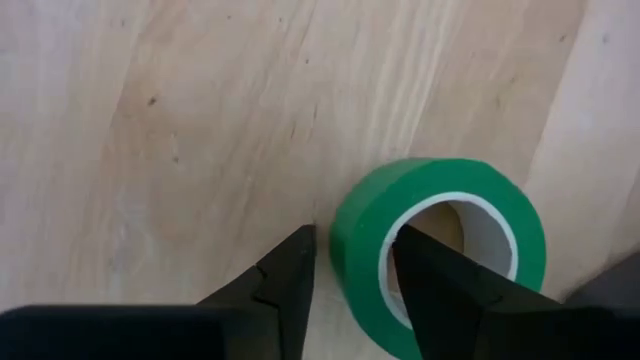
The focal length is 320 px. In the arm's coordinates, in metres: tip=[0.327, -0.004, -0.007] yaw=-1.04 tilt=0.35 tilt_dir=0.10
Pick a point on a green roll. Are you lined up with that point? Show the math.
Green roll: at (412, 184)
Where the gripper would land: (352, 236)
Error right in the image ~ 0.011 m
Error up in the image ~ 0.018 m
Image right, in the arm's axes = (cos(yaw), sin(yaw)) = (cos(-1.04), sin(-1.04)) = (0.506, -0.862)
Image up, in the arm's axes = (-sin(yaw), cos(yaw)) = (0.862, 0.506)
Move = error right * image right + error up * image up = 0.011 * (0.506, -0.862) + 0.018 * (0.862, 0.506) = (0.021, 0.000) m
Goal = tip + move = (0.327, -0.004) + (0.021, 0.000) = (0.348, -0.004) m
Length of the move = sqrt(0.021**2 + 0.000**2) = 0.021 m
Lined up (within 0.02 m)? 0.021 >= 0.02, so no
